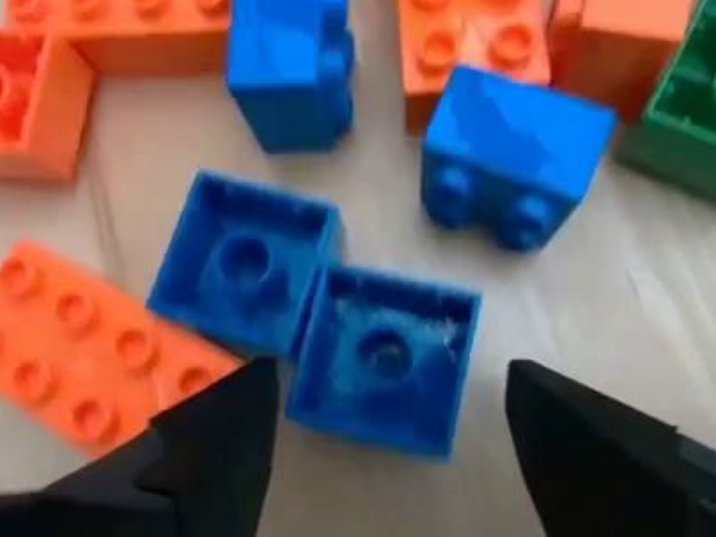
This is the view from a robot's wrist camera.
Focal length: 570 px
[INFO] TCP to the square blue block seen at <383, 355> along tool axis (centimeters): 0.8
